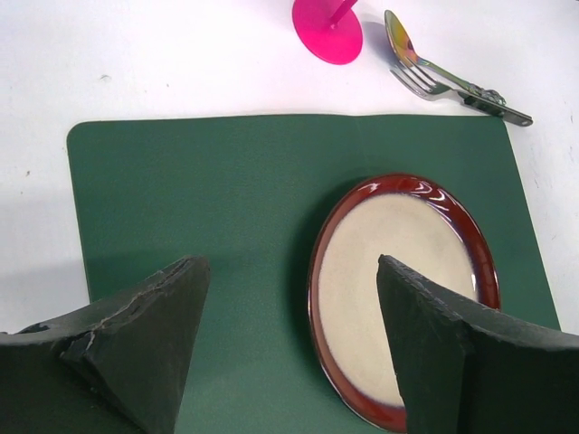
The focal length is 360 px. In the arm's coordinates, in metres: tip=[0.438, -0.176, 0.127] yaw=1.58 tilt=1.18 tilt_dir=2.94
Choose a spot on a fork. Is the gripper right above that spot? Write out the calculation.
Fork: at (421, 83)
Spot straight below the gripper: (222, 280)
Offset right in the picture ~ 0.197 m
Offset up in the picture ~ 0.209 m
Picture right, in the arm's axes = (cos(yaw), sin(yaw)) = (cos(1.58), sin(1.58)) = (-0.009, 1.000)
Picture up, in the arm's axes = (-sin(yaw), cos(yaw)) = (-1.000, -0.009)
Move = offset right * picture right + offset up * picture up = 0.197 * (-0.009, 1.000) + 0.209 * (-1.000, -0.009) = (-0.211, 0.195) m
New position = tip + move = (0.438, -0.176) + (-0.211, 0.195) = (0.227, 0.019) m
Length of the move = sqrt((-0.211)**2 + 0.195**2) = 0.287 m
Lined up (within 0.02 m)? 0.287 >= 0.02, so no
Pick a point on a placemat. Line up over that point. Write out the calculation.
Placemat: at (240, 192)
Spot straight below the gripper: (222, 280)
Offset right in the picture ~ 0.009 m
Offset up in the picture ~ 0.064 m
Picture right, in the arm's axes = (cos(yaw), sin(yaw)) = (cos(1.58), sin(1.58)) = (-0.009, 1.000)
Picture up, in the arm's axes = (-sin(yaw), cos(yaw)) = (-1.000, -0.009)
Move = offset right * picture right + offset up * picture up = 0.009 * (-0.009, 1.000) + 0.064 * (-1.000, -0.009) = (-0.064, 0.008) m
New position = tip + move = (0.438, -0.176) + (-0.064, 0.008) = (0.374, -0.168) m
Length of the move = sqrt((-0.064)**2 + 0.008**2) = 0.064 m
Already lined up (within 0.02 m)? 0.064 >= 0.02, so no
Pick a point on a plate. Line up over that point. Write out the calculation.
Plate: at (403, 216)
Spot straight below the gripper: (222, 280)
Offset right in the picture ~ 0.153 m
Offset up in the picture ~ 0.061 m
Picture right, in the arm's axes = (cos(yaw), sin(yaw)) = (cos(1.58), sin(1.58)) = (-0.009, 1.000)
Picture up, in the arm's axes = (-sin(yaw), cos(yaw)) = (-1.000, -0.009)
Move = offset right * picture right + offset up * picture up = 0.153 * (-0.009, 1.000) + 0.061 * (-1.000, -0.009) = (-0.062, 0.152) m
New position = tip + move = (0.438, -0.176) + (-0.062, 0.152) = (0.376, -0.024) m
Length of the move = sqrt((-0.062)**2 + 0.152**2) = 0.164 m
Already lined up (within 0.02 m)? 0.164 >= 0.02, so no
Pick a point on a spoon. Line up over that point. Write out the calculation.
Spoon: at (401, 42)
Spot straight below the gripper: (222, 280)
Offset right in the picture ~ 0.156 m
Offset up in the picture ~ 0.232 m
Picture right, in the arm's axes = (cos(yaw), sin(yaw)) = (cos(1.58), sin(1.58)) = (-0.009, 1.000)
Picture up, in the arm's axes = (-sin(yaw), cos(yaw)) = (-1.000, -0.009)
Move = offset right * picture right + offset up * picture up = 0.156 * (-0.009, 1.000) + 0.232 * (-1.000, -0.009) = (-0.233, 0.154) m
New position = tip + move = (0.438, -0.176) + (-0.233, 0.154) = (0.205, -0.022) m
Length of the move = sqrt((-0.233)**2 + 0.154**2) = 0.279 m
Already lined up (within 0.02 m)? 0.279 >= 0.02, so no
